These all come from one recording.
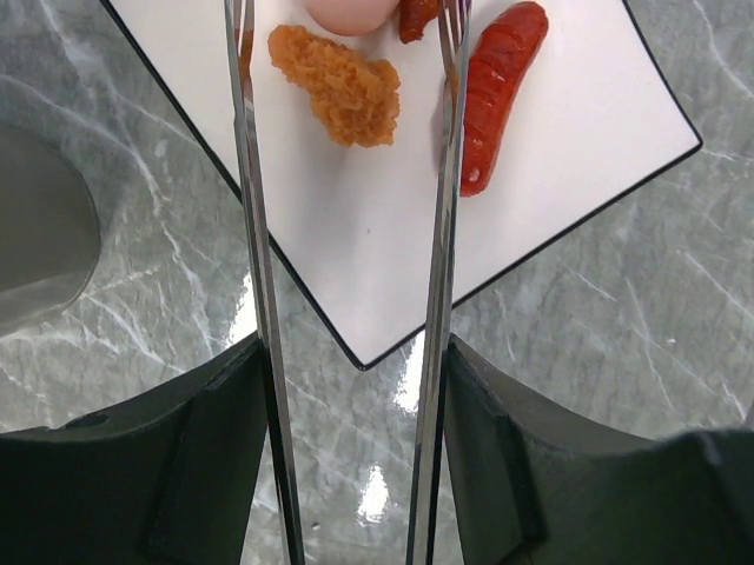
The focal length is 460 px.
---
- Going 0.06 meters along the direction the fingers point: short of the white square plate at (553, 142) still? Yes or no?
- Yes.
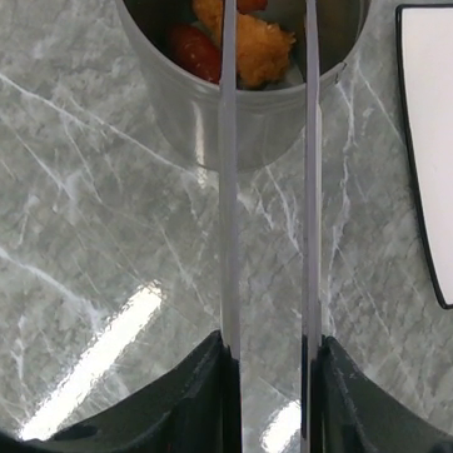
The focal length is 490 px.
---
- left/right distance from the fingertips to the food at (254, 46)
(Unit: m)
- 0.023 meters left.
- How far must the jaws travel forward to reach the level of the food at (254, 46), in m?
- About 0.223 meters.
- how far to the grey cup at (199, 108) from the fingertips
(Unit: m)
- About 0.120 meters.
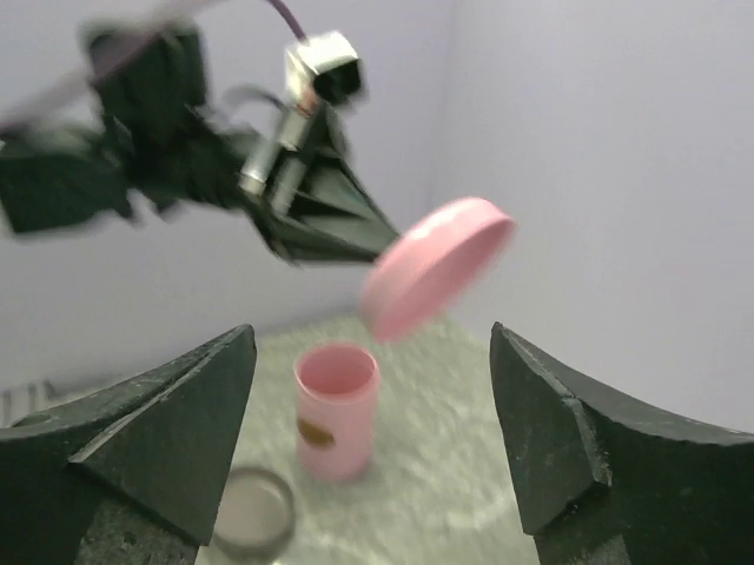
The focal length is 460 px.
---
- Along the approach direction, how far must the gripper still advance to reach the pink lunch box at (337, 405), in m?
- About 0.154 meters.
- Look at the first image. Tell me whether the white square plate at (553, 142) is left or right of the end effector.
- Right.
